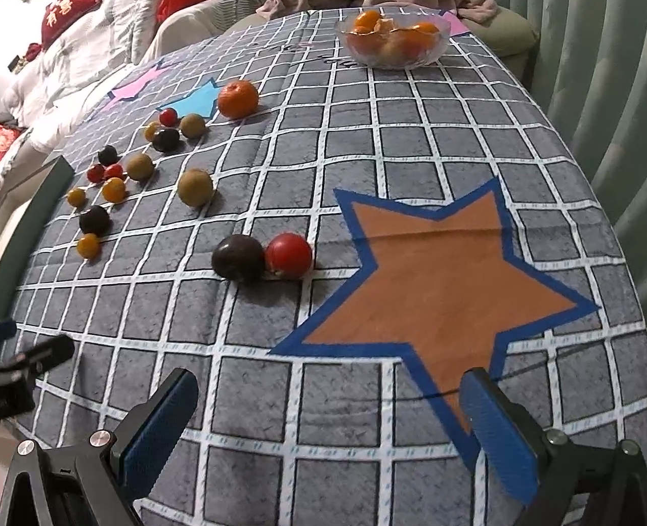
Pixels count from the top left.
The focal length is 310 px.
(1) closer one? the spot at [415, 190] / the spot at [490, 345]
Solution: the spot at [490, 345]
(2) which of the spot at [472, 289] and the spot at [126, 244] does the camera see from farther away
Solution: the spot at [126, 244]
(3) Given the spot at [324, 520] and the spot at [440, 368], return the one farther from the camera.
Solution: the spot at [440, 368]
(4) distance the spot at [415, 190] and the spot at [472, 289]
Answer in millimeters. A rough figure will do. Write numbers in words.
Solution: seventy millimetres
